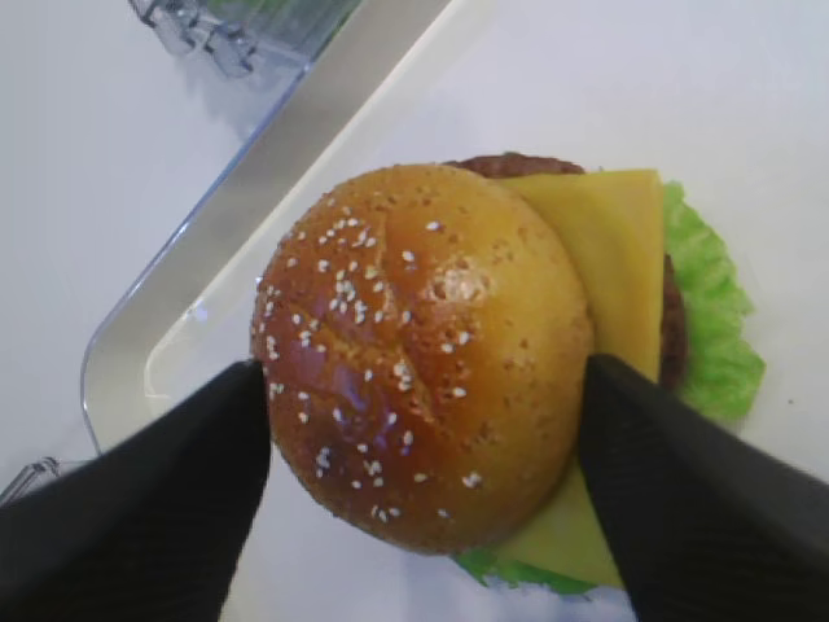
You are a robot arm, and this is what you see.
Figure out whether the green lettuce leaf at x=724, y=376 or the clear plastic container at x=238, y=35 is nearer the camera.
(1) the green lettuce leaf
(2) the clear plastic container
1
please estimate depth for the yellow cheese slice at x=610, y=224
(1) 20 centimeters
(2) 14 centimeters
2
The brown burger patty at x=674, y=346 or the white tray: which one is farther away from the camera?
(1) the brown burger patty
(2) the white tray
2
